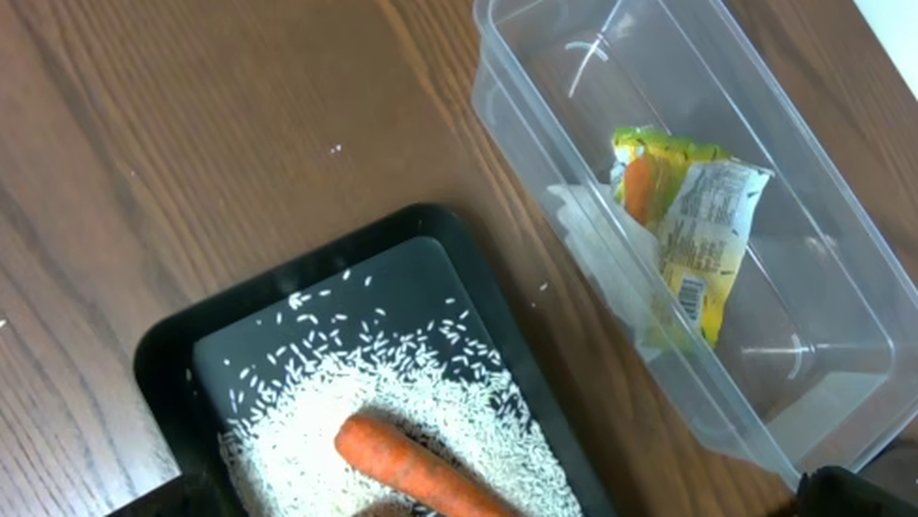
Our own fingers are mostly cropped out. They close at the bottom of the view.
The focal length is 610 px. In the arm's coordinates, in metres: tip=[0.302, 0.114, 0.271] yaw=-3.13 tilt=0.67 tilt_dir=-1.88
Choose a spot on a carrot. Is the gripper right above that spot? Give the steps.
Carrot: at (377, 448)
Going straight down, the gripper lands at: (394, 420)
Gap right in the image ≈ -0.010 m
Gap up in the image ≈ -0.014 m
Image right, in the arm's axes = (cos(yaw), sin(yaw)) = (cos(-3.13), sin(-3.13)) = (-1.000, -0.012)
Image up, in the arm's axes = (-sin(yaw), cos(yaw)) = (0.012, -1.000)
Move = gap right × image right + gap up × image up = -0.010 × (-1.000, -0.012) + (-0.014) × (0.012, -1.000) = (0.010, 0.014) m
Target = tip + move = (0.302, 0.114) + (0.010, 0.014) = (0.312, 0.128) m
Distance to move = √(0.010² + 0.014²) = 0.017 m
Lined up (within 0.02 m)? 0.017 < 0.02, so yes
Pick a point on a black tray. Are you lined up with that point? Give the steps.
Black tray: at (196, 335)
Going straight down, the gripper lands at: (394, 420)
Gap right in the image ≈ -0.111 m
Gap up in the image ≈ 0.045 m
Image right, in the arm's axes = (cos(yaw), sin(yaw)) = (cos(-3.13), sin(-3.13)) = (-1.000, -0.012)
Image up, in the arm's axes = (-sin(yaw), cos(yaw)) = (0.012, -1.000)
Move = gap right × image right + gap up × image up = -0.111 × (-1.000, -0.012) + 0.045 × (0.012, -1.000) = (0.112, -0.044) m
Target = tip + move = (0.302, 0.114) + (0.112, -0.044) = (0.414, 0.070) m
Distance to move = √(0.112² + (-0.044)²) = 0.120 m
Lined up (within 0.02 m)? 0.120 ≥ 0.02, so no
